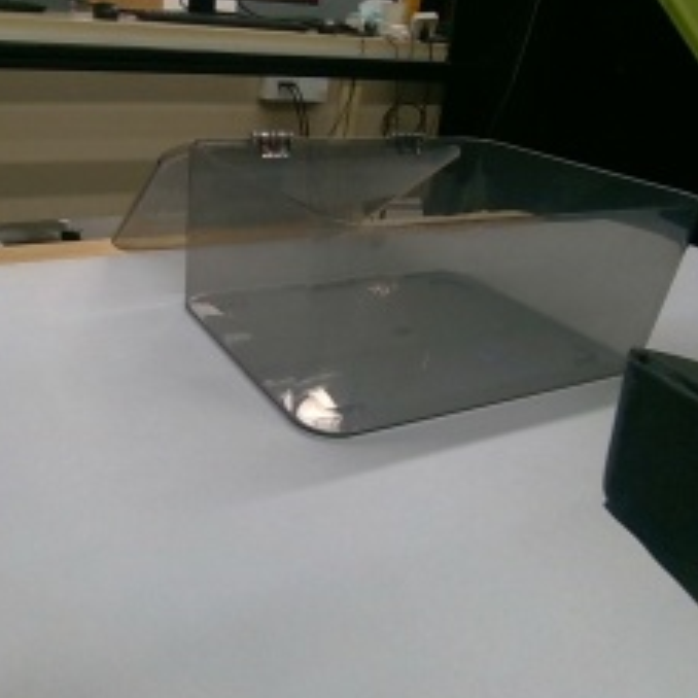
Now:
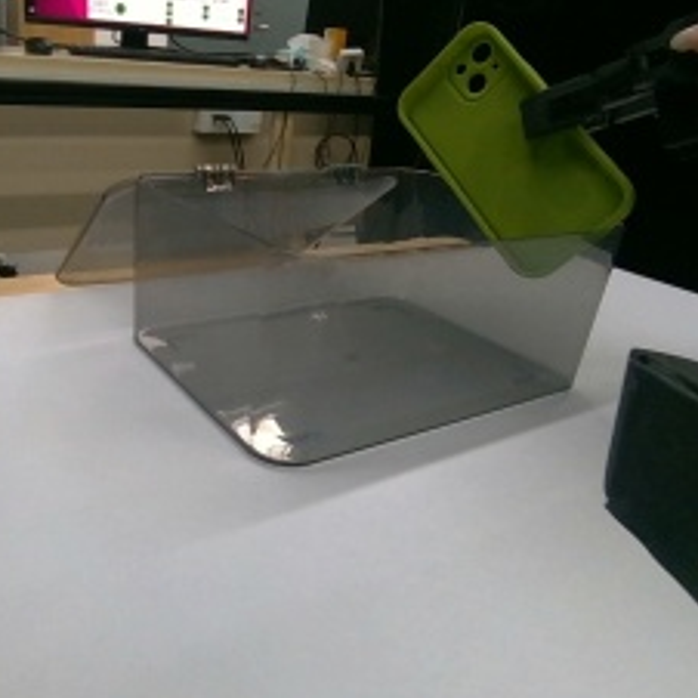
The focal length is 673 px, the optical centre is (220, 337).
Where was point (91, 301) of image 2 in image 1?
[144, 266]
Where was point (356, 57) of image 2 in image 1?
[430, 21]
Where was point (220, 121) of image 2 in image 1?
[285, 88]
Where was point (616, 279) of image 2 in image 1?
[691, 257]
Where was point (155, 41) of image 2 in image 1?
[223, 6]
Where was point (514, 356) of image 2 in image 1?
[576, 336]
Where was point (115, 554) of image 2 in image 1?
[155, 514]
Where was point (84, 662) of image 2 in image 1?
[120, 614]
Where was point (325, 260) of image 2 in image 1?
[378, 232]
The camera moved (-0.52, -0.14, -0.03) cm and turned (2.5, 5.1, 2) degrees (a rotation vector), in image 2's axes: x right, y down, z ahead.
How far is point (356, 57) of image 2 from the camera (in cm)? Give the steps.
In image 1: (430, 21)
Lens distortion: small
With the camera's turn undone = (430, 21) rotated by (-2.5, -5.1, -2) degrees = (352, 57)
Disparity in x = 352 − 356 = -4 px, too small to triangulate
Depth by eye ≈ 168.7 cm
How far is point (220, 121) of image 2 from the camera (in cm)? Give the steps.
In image 1: (285, 88)
Lens distortion: small
With the camera's turn undone = (285, 88) rotated by (-2.5, -5.1, -2) degrees = (216, 121)
Disparity in x = 216 − 220 = -4 px, too small to triangulate
Depth by eye ≈ 158.6 cm
